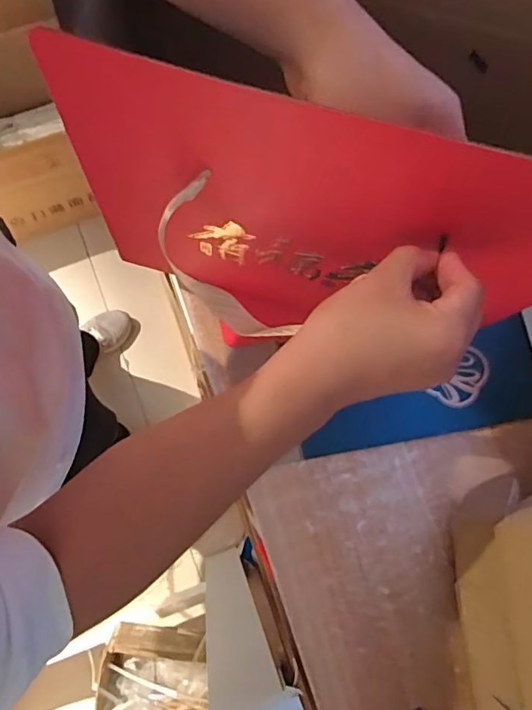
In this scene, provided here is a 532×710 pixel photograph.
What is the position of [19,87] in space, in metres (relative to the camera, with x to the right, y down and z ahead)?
(-0.620, -0.662, 1.193)

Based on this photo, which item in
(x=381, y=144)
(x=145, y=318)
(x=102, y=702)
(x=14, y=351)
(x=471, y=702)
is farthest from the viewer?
(x=145, y=318)

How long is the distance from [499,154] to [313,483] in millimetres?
342

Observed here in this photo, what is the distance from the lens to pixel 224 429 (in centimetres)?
27.4

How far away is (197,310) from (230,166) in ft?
0.768

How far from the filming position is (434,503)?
51.4 cm

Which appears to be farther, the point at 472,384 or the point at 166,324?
the point at 166,324

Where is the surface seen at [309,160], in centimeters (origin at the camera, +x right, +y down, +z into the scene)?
(2.0, -10.4, 27.7)

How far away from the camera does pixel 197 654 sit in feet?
2.888

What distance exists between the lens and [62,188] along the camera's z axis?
3.838 feet

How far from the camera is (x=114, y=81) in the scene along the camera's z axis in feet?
0.838

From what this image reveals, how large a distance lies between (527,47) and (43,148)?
3.264 feet

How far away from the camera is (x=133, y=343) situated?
1344 millimetres

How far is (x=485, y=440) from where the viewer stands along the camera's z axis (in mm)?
531

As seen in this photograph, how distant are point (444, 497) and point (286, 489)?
153 millimetres

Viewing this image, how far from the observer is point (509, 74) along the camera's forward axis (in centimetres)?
35.0

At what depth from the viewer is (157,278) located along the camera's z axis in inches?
54.75

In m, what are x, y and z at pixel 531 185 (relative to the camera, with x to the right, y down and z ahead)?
(0.123, -0.081, 0.259)

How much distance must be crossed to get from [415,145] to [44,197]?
1163mm

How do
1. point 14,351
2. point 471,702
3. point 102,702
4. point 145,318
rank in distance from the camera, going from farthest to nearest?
point 145,318
point 102,702
point 471,702
point 14,351

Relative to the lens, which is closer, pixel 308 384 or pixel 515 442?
pixel 308 384

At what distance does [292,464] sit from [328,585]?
4.48 inches

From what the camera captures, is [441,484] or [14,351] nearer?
[14,351]
